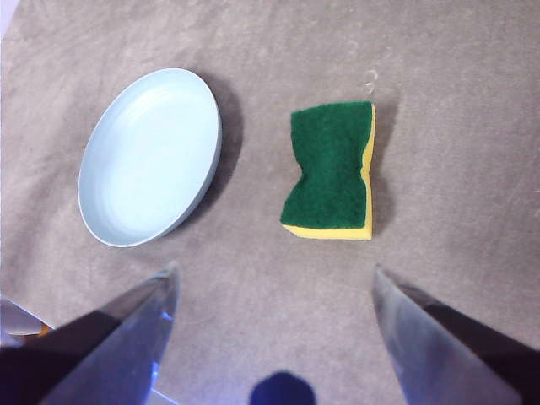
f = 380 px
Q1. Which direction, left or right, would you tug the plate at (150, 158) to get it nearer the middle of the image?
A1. right

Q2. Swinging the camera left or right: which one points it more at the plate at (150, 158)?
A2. left

